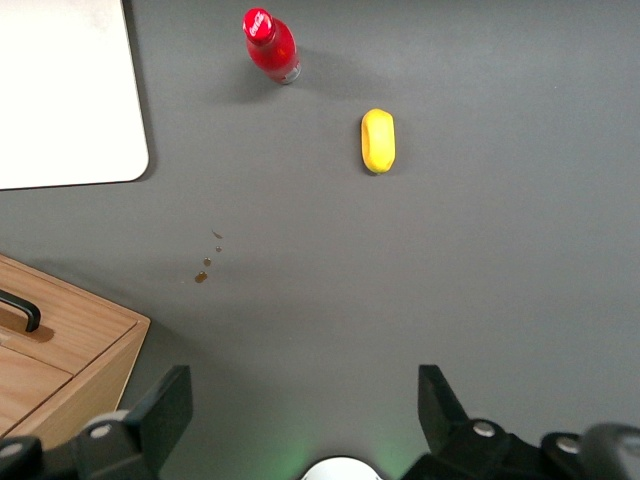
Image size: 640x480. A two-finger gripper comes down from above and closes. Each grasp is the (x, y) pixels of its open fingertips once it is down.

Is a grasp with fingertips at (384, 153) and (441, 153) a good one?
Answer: No

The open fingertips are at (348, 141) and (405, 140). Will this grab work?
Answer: Yes

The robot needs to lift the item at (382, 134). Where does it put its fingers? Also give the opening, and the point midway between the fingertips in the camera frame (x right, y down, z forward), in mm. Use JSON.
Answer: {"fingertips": [[354, 142], [399, 139]], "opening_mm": 60, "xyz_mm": [71, -135, 522]}

